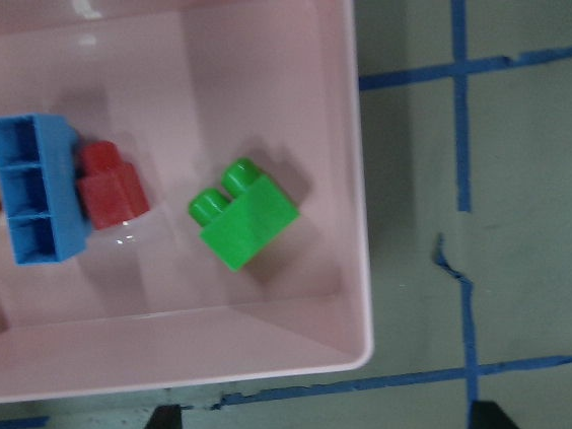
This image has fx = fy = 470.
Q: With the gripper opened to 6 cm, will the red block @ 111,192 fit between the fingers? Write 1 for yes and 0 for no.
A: 1
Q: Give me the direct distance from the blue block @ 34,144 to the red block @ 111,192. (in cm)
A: 5.8 cm
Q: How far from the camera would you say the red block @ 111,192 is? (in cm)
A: 32.2 cm
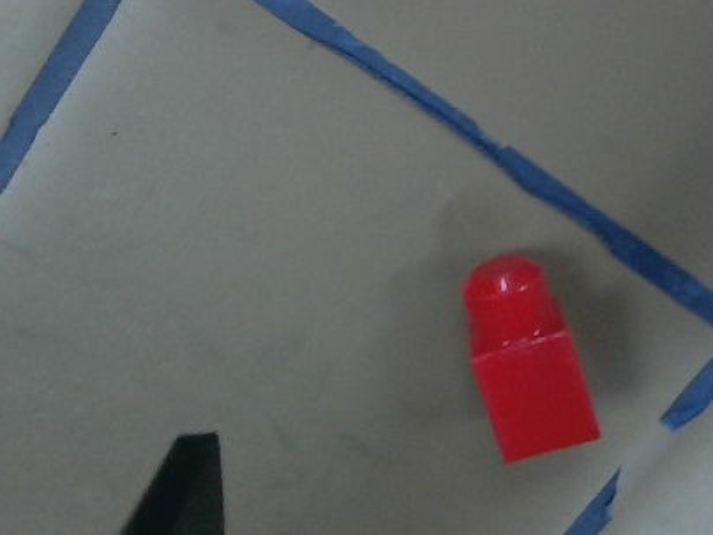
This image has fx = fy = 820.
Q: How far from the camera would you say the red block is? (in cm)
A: 24.6 cm
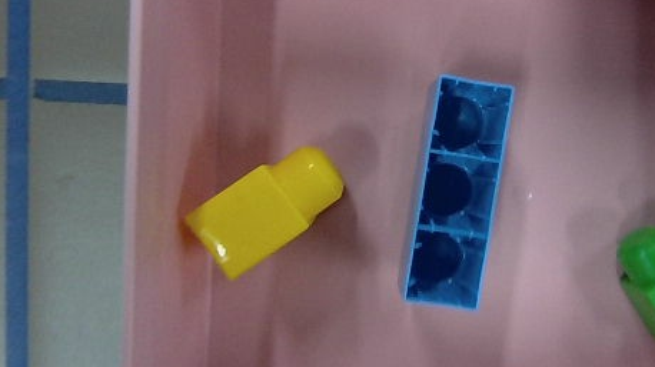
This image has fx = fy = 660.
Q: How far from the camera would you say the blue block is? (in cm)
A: 29.0 cm
